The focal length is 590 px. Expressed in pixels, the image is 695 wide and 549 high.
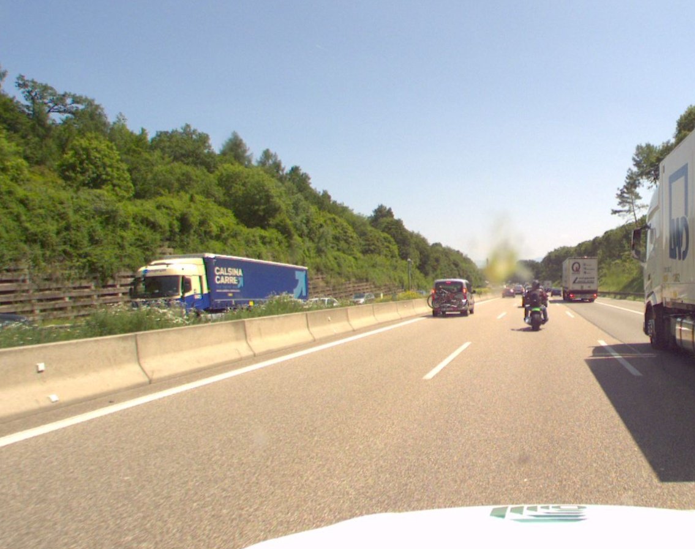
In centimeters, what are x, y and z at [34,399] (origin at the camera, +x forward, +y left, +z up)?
(887, 361, -153)

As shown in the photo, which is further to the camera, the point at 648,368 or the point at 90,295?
the point at 90,295

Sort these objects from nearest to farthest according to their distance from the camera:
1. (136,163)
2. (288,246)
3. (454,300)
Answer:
(454,300) < (288,246) < (136,163)

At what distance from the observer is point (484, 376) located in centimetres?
943

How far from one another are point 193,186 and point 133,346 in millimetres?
60180

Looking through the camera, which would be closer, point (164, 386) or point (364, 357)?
point (164, 386)

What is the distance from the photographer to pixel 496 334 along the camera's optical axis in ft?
57.3

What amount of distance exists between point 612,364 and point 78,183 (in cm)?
5249

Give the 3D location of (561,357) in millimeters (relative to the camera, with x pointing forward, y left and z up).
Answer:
(11292, -4280, -1670)

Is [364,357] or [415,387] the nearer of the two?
[415,387]

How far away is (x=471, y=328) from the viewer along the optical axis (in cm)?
2027

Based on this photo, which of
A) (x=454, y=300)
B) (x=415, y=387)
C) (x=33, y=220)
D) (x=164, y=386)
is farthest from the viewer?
(x=33, y=220)

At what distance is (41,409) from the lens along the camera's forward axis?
889 centimetres

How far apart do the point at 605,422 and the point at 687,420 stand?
0.87 m

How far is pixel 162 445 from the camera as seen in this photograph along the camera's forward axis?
661cm

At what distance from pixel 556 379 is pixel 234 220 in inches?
2874

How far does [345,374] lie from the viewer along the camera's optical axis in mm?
10807

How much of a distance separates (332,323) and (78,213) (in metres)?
32.2

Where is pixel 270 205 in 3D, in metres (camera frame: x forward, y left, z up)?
(80.97, 8.33, 8.53)

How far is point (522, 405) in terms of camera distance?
7.04 m

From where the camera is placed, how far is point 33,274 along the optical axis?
42023mm

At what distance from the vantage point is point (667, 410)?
6114 mm

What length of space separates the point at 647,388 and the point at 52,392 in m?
7.85
